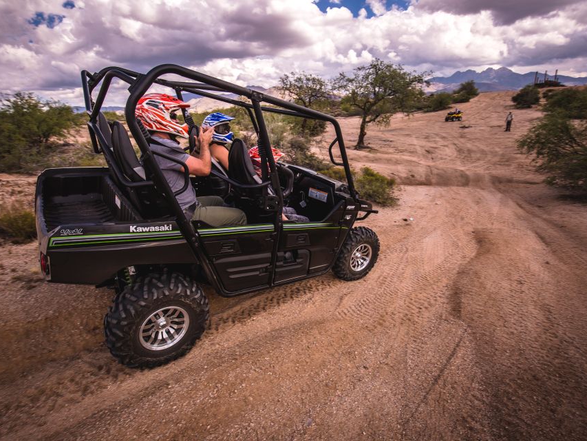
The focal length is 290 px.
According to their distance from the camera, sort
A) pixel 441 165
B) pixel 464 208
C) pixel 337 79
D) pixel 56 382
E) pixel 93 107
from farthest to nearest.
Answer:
pixel 337 79 > pixel 441 165 > pixel 464 208 > pixel 93 107 > pixel 56 382

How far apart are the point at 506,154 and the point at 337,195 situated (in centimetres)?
1501

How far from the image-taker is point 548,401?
2.20 meters

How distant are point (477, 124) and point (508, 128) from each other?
4.05 meters

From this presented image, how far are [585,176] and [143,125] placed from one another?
9718 millimetres

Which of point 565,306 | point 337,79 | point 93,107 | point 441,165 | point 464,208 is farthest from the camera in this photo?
point 337,79

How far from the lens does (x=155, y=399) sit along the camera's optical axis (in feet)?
7.04

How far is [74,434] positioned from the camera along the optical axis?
73.9 inches

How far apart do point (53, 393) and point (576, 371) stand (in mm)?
4158

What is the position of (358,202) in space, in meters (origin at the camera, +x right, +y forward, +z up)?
(0.78, 3.52, 0.21)

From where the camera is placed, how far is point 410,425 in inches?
79.7

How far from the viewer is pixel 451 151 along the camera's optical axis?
16450 mm

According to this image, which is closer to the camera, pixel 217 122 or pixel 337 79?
pixel 217 122

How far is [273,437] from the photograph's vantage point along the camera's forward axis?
192cm

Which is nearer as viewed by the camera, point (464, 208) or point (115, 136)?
point (115, 136)

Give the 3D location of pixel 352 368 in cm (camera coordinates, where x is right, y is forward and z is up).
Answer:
(50, 246, -125)

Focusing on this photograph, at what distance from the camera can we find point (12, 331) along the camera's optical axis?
2668mm

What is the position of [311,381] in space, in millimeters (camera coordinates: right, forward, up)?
(144, 2348, -1290)

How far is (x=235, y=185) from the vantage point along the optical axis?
2.81 m

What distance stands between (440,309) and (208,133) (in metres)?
3.06

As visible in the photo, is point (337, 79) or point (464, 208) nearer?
point (464, 208)

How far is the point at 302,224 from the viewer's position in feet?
9.94

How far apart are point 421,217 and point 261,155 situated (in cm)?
513
